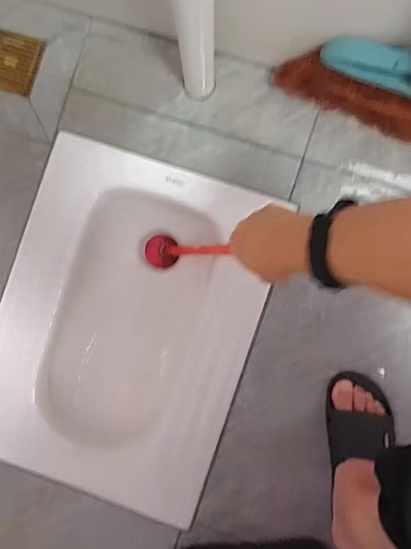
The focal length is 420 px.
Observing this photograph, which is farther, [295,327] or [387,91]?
[295,327]

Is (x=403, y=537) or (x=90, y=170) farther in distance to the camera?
(x=90, y=170)

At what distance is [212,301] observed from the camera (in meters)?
0.707

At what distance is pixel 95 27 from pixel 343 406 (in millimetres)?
730

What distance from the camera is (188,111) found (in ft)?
2.252

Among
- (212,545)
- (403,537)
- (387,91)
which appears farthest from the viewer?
(212,545)

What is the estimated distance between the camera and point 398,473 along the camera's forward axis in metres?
0.440

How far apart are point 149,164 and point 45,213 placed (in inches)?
7.65

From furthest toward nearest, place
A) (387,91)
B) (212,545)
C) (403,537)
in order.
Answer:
(212,545), (387,91), (403,537)

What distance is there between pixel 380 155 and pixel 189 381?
0.474 metres

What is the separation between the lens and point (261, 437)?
67.5cm

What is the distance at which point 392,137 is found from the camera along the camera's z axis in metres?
0.663

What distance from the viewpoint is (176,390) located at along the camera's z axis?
699mm

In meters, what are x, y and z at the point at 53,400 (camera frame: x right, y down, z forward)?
(-0.260, 0.214, 0.717)

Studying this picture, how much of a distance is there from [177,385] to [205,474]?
0.470 feet

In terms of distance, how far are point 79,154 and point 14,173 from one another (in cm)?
11.6

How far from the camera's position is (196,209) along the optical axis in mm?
689

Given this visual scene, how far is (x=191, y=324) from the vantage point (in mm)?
715

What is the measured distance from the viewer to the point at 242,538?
67.2cm

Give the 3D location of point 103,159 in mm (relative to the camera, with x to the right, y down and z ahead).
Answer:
(-171, -192, 690)

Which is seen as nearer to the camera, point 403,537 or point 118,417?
point 403,537

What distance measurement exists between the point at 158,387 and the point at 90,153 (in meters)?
0.407

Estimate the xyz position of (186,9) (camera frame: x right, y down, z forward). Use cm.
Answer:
(-2.1, -29.5, 45.7)
